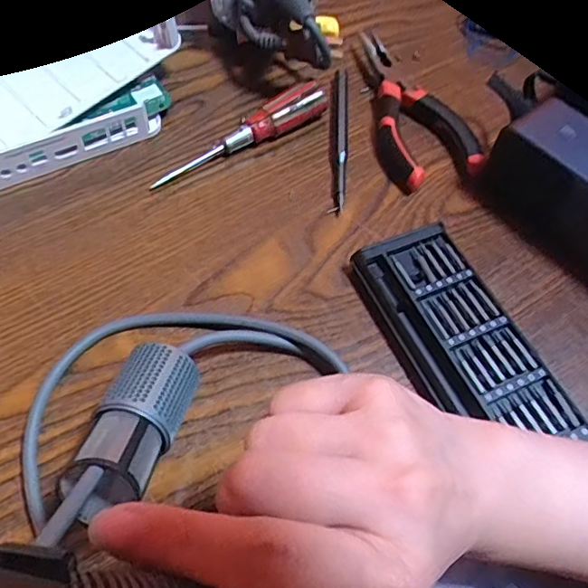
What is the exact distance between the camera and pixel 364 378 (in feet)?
0.599

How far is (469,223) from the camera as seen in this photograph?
0.364m

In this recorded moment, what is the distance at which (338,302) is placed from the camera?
0.333 meters

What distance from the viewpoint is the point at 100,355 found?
0.310m

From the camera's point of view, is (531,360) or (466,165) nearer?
(531,360)

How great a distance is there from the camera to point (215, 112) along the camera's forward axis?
41.0 centimetres

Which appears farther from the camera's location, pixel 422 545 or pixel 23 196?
pixel 23 196

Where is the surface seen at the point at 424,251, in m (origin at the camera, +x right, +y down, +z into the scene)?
(0.079, -0.026, 0.340)

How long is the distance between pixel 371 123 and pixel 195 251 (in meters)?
0.165

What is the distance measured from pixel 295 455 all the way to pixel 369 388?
33mm

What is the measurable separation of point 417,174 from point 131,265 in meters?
0.193

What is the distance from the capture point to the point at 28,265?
0.337m

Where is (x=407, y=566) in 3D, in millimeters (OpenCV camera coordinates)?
(29, 71, 145)

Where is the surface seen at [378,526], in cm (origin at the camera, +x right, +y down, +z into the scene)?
(2.2, 6.1, 14.8)

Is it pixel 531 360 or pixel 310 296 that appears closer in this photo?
pixel 531 360

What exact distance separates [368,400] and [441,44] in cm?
39.1

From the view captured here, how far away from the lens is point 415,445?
16.6cm

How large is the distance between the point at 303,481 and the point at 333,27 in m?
0.392

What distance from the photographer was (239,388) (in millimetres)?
304

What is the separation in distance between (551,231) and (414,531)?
0.261 m

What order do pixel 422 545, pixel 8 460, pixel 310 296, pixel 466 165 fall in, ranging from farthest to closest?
pixel 466 165 > pixel 310 296 > pixel 8 460 > pixel 422 545

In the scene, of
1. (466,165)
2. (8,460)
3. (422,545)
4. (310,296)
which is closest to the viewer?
(422,545)

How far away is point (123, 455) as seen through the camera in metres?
0.223
